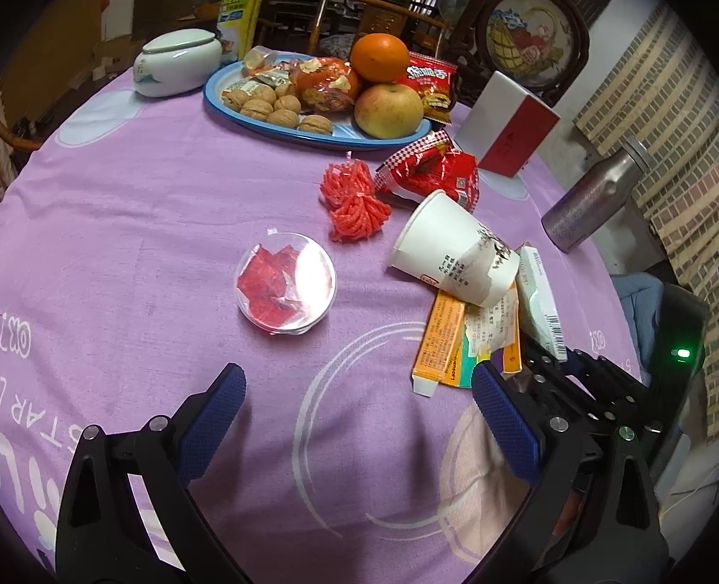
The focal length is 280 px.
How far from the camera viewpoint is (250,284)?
0.140m

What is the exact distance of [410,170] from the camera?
20.9 centimetres

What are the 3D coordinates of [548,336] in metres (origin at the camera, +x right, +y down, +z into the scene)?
(0.137, 0.033, 0.167)

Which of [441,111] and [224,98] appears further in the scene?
[441,111]

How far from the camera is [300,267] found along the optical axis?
0.151 meters

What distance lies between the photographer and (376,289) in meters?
0.194

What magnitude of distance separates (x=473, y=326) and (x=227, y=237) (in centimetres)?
19.2

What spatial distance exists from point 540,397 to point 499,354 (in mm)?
48

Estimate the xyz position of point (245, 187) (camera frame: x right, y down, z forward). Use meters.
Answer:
(-0.094, -0.086, 0.206)

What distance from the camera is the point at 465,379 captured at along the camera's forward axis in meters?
0.178

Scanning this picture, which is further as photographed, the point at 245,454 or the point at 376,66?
the point at 376,66

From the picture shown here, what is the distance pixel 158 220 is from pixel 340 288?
0.493 ft

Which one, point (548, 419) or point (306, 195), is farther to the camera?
point (306, 195)

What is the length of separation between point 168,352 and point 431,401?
0.166 meters

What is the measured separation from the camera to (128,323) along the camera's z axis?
0.129m

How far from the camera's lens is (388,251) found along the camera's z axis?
21.7 cm

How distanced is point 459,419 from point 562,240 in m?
0.315

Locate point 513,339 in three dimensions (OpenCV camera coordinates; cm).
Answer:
(10.1, 3.2, 16.3)

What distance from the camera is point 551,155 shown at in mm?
1109

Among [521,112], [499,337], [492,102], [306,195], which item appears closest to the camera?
[499,337]

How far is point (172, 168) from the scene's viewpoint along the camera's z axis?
193mm

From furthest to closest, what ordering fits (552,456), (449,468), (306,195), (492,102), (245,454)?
(492,102)
(306,195)
(449,468)
(245,454)
(552,456)

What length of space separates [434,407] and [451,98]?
40.4 centimetres
